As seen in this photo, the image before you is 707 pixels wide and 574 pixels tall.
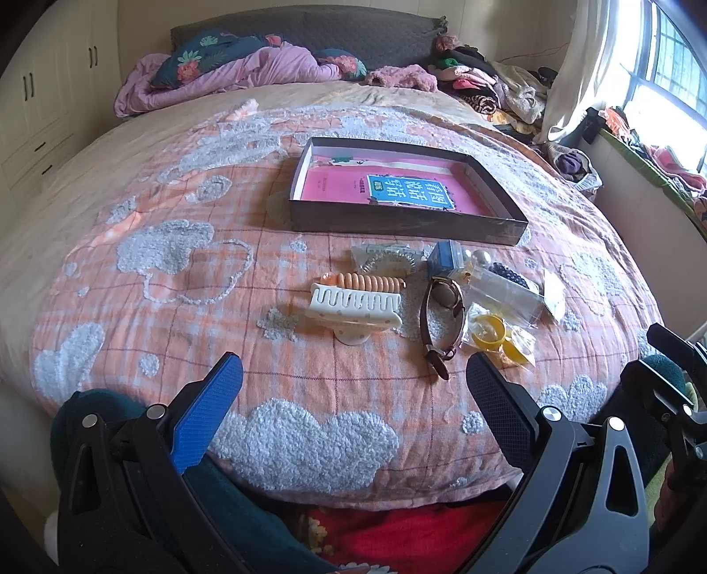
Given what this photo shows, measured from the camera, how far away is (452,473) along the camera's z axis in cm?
18.2

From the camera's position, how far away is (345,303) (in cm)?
21.0

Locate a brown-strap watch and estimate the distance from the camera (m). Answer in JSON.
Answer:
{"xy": [437, 322], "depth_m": 0.243}

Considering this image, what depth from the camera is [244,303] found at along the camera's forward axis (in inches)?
9.23

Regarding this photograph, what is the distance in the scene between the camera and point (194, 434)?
64 millimetres

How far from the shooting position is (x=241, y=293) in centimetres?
24.0

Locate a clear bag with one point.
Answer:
[499,339]

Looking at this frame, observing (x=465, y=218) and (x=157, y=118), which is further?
(x=157, y=118)

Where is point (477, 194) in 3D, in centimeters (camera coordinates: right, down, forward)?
(20.7, -14.5, 40.6)

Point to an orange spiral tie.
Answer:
[366,281]

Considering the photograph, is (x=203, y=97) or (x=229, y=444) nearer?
(x=229, y=444)

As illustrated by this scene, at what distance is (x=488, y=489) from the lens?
7.79 inches

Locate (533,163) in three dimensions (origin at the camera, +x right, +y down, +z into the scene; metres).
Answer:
(0.508, -0.332, 0.590)

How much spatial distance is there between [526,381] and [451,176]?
37.2cm

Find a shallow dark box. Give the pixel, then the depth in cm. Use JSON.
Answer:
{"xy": [400, 227], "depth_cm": 30.2}

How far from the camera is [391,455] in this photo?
18.0 centimetres

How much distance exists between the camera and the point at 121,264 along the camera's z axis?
24.5 cm

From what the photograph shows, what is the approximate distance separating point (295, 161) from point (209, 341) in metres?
0.33

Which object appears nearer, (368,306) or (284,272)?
(368,306)

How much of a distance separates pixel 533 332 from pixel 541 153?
1.65 metres

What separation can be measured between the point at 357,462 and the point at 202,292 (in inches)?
8.16
